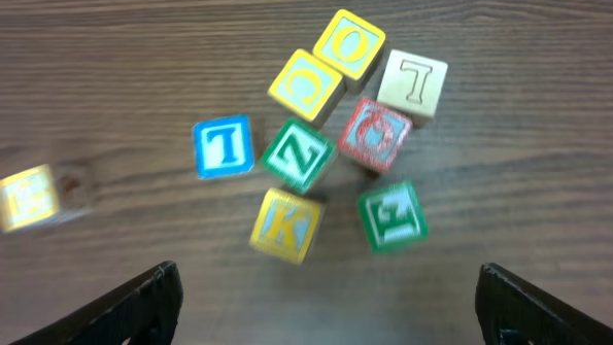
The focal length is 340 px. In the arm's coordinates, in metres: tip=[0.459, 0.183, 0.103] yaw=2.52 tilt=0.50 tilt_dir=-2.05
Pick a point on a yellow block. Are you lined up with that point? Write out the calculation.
Yellow block: pixel (290, 214)
Where the gripper would land: (341, 229)
Offset right in the image ≈ -0.025 m
Offset up in the image ≈ 0.011 m
Image right, in the arm's axes = (cos(yaw), sin(yaw)) = (cos(2.52), sin(2.52)) = (-0.813, 0.582)
Image up, in the arm's axes = (-sin(yaw), cos(yaw)) = (-0.582, -0.813)
Move = offset right * image right + offset up * image up = -0.025 * (-0.813, 0.582) + 0.011 * (-0.582, -0.813) = (0.014, -0.023) m
Target = tip + move = (0.459, 0.183) + (0.014, -0.023) = (0.473, 0.160) m
Distance to move = sqrt(0.014^2 + (-0.023)^2) = 0.027 m
Lined up (within 0.02 m)? 0.027 >= 0.02, so no
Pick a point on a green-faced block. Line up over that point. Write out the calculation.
Green-faced block: pixel (389, 207)
Where the gripper would land: (341, 229)
Offset right in the image ≈ 0.025 m
Offset up in the image ≈ 0.015 m
Image right, in the arm's axes = (cos(yaw), sin(yaw)) = (cos(2.52), sin(2.52)) = (-0.813, 0.582)
Image up, in the arm's axes = (-sin(yaw), cos(yaw)) = (-0.582, -0.813)
Move = offset right * image right + offset up * image up = 0.025 * (-0.813, 0.582) + 0.015 * (-0.582, -0.813) = (-0.029, 0.002) m
Target = tip + move = (0.459, 0.183) + (-0.029, 0.002) = (0.430, 0.185) m
Distance to move = sqrt((-0.029)^2 + 0.002^2) = 0.029 m
Already lined up (within 0.02 m)? 0.029 >= 0.02, so no
